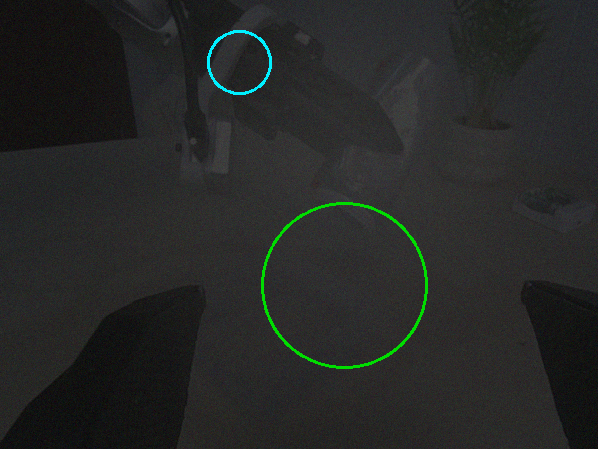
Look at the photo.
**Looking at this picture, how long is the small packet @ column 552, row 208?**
9.1 centimetres.

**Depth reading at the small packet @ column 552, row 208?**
54.8 centimetres.

